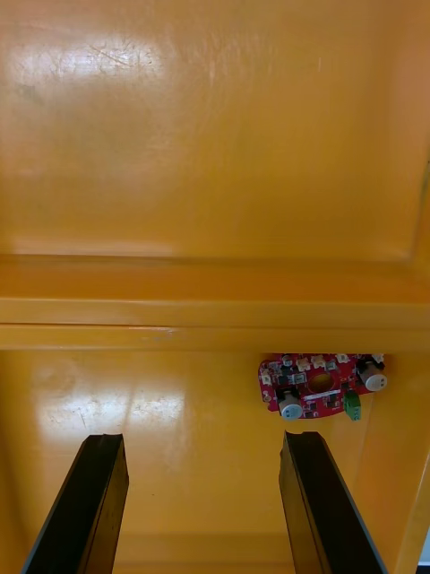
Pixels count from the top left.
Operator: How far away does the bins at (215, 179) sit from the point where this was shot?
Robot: 8.8 inches
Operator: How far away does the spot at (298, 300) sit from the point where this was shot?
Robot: 7.3 inches
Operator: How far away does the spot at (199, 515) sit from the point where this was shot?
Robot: 12.6 inches
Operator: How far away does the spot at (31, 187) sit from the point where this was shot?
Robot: 8.9 inches
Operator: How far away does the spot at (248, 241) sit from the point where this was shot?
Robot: 9.3 inches
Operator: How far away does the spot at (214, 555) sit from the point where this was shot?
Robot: 13.3 inches
